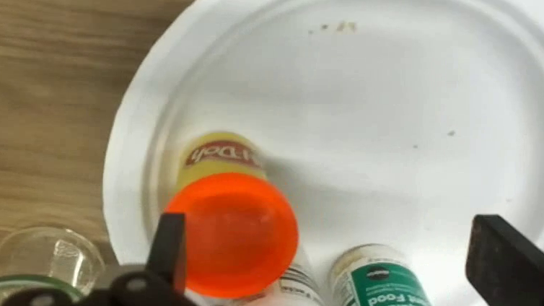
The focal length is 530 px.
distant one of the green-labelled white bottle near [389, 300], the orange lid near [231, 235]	The green-labelled white bottle
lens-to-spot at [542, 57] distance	21.6 cm
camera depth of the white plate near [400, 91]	23.1 cm
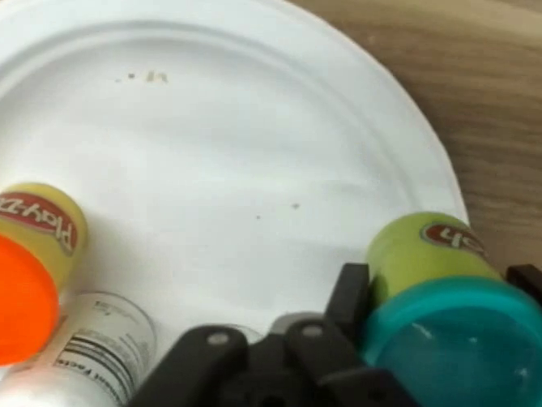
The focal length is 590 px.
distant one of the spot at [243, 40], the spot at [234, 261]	The spot at [234, 261]
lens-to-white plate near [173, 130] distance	22.6 cm
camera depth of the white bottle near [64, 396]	20.6 cm
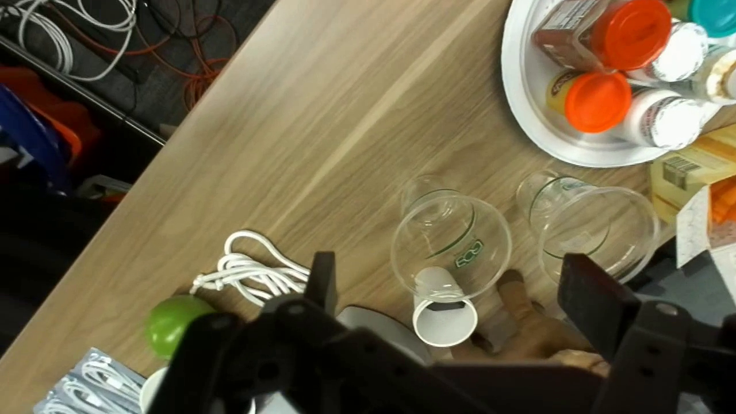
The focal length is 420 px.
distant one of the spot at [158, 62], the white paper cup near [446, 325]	The spot at [158, 62]
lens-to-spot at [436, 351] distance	49.4 cm
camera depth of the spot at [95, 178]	135.1 cm
